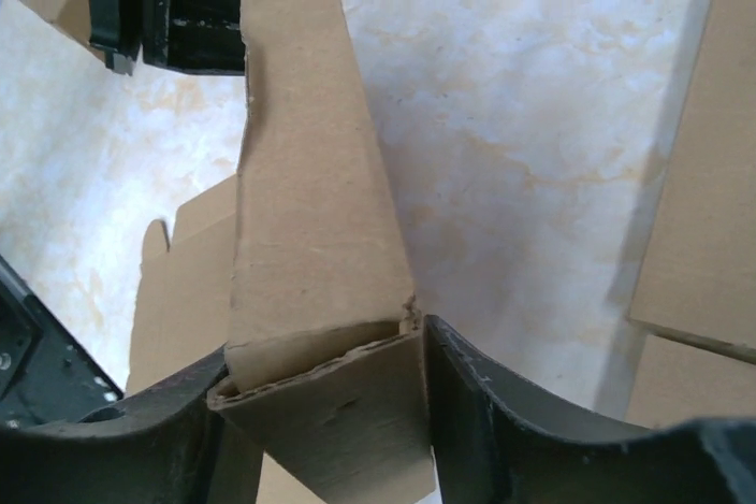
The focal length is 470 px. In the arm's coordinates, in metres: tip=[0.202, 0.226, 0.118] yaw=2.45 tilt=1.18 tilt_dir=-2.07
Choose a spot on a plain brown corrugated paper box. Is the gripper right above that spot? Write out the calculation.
Plain brown corrugated paper box: at (727, 285)
Spot straight below the gripper: (438, 350)
Error right in the image ~ 0.119 m
Error up in the image ~ 0.017 m
Image right, in the arm's axes = (cos(yaw), sin(yaw)) = (cos(2.45), sin(2.45)) = (-0.770, 0.638)
Image up, in the arm's axes = (-sin(yaw), cos(yaw)) = (-0.638, -0.770)
Move = error right * image right + error up * image up = 0.119 * (-0.770, 0.638) + 0.017 * (-0.638, -0.770) = (-0.102, 0.063) m
Goal = tip + move = (0.202, 0.226) + (-0.102, 0.063) = (0.100, 0.289) m
Length of the move = sqrt((-0.102)**2 + 0.063**2) = 0.120 m
Lined up (within 0.02 m)? 0.120 >= 0.02, so no
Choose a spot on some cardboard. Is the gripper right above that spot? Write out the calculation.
Cardboard: at (695, 384)
Spot straight below the gripper: (438, 350)
Error right in the image ~ 0.103 m
Error up in the image ~ -0.018 m
Image right, in the arm's axes = (cos(yaw), sin(yaw)) = (cos(2.45), sin(2.45)) = (-0.770, 0.638)
Image up, in the arm's axes = (-sin(yaw), cos(yaw)) = (-0.638, -0.770)
Move = error right * image right + error up * image up = 0.103 * (-0.770, 0.638) + (-0.018) * (-0.638, -0.770) = (-0.068, 0.080) m
Goal = tip + move = (0.202, 0.226) + (-0.068, 0.080) = (0.134, 0.306) m
Length of the move = sqrt((-0.068)**2 + 0.080**2) = 0.105 m
Lined up (within 0.02 m)? 0.105 >= 0.02, so no
